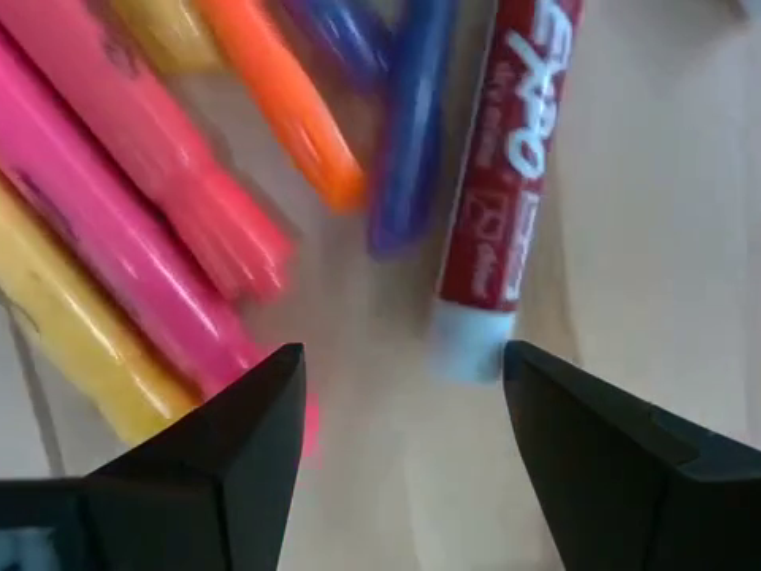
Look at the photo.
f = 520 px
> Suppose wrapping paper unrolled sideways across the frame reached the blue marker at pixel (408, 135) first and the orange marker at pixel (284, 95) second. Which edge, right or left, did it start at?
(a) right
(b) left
(a) right
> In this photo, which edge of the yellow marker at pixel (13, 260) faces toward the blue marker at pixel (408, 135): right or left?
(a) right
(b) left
(a) right
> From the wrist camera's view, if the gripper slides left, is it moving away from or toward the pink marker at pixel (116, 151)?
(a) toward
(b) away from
(a) toward
